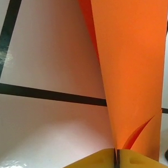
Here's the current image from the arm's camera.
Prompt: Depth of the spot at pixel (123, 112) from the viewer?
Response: 12.8 centimeters

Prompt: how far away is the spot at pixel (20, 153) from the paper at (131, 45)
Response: 7.9 centimeters

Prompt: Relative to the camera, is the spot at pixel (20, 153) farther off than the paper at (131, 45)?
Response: no

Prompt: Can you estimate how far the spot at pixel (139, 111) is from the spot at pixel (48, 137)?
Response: 6.4 centimeters

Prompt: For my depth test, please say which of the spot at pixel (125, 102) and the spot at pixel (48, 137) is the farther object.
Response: the spot at pixel (125, 102)

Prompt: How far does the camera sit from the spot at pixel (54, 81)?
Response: 10.1 centimeters

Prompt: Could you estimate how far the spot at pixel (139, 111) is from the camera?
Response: 14.1 centimeters

